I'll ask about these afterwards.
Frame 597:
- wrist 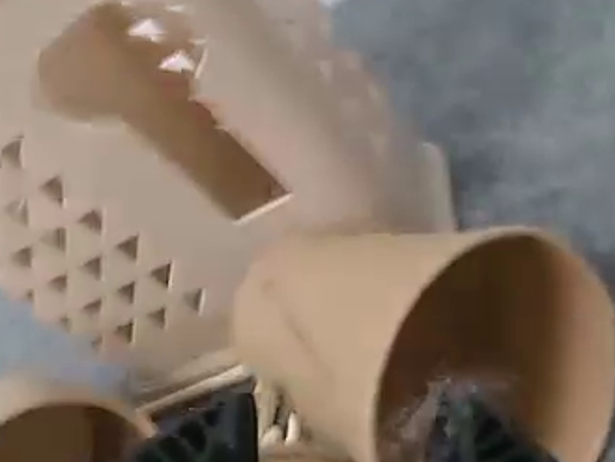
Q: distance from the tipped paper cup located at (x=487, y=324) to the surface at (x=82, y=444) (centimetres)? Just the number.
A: 15.7
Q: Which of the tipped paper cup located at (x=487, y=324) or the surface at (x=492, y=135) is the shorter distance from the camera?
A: tipped paper cup located at (x=487, y=324)
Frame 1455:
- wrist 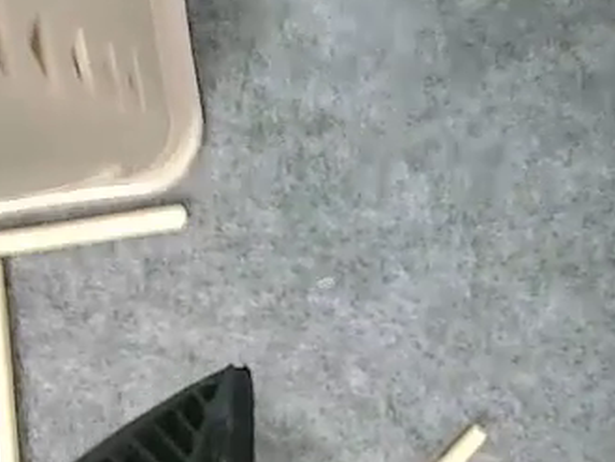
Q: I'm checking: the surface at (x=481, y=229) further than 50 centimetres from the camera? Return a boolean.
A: False
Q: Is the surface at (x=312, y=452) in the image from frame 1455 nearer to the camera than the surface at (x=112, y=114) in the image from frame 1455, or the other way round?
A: surface at (x=112, y=114) in the image from frame 1455
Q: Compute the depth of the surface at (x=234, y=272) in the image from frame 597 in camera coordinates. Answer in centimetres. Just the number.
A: 28.2
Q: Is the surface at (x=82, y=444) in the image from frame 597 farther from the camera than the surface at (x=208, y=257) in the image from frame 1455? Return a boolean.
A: True
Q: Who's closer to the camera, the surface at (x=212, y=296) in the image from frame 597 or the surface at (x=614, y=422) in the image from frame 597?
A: surface at (x=614, y=422) in the image from frame 597
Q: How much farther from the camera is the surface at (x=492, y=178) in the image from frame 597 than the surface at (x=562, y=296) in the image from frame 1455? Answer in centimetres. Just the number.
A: 6.6
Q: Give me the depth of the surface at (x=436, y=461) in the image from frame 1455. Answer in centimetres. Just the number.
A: 22.0
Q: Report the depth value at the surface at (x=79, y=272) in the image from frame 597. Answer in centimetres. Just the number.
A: 28.6
